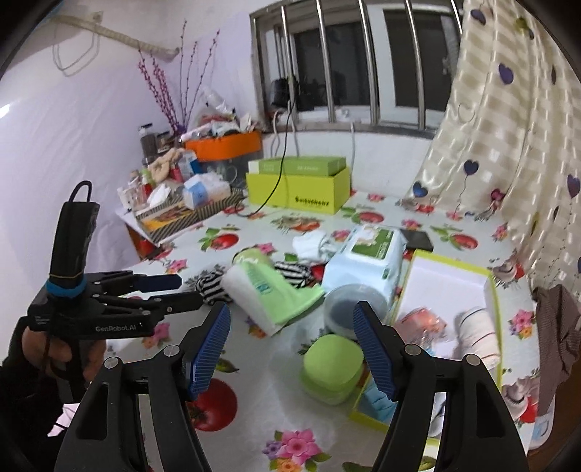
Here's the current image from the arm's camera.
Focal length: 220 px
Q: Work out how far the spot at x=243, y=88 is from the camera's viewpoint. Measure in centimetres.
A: 70.8 centimeters
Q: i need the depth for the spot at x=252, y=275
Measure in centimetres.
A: 29.0 centimeters
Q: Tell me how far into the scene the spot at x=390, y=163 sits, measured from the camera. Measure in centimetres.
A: 56.5 centimeters
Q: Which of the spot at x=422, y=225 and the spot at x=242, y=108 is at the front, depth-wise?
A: the spot at x=422, y=225
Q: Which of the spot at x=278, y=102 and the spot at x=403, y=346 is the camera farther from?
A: the spot at x=278, y=102
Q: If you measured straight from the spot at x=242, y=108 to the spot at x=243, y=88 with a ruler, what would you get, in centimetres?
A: 8.7 centimeters
